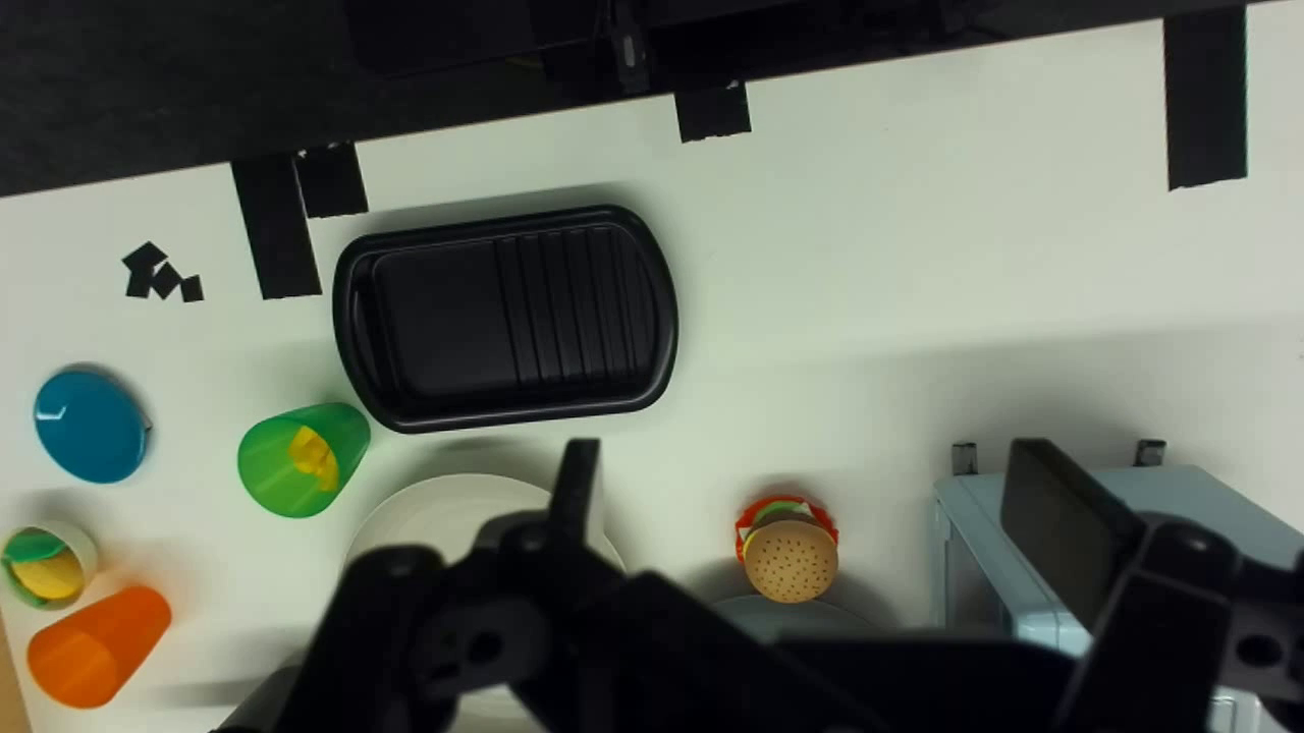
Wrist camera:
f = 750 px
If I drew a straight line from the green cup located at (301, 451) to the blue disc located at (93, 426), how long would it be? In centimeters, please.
Roughly 21.9 cm.
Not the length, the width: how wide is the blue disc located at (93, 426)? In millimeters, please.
Roughly 97 mm.
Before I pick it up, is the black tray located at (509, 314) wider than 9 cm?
Yes.
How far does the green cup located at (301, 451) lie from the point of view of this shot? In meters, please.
Roughly 0.552 m.
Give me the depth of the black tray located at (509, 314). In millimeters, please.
Roughly 571 mm.
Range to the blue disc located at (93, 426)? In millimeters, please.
Roughly 624 mm.
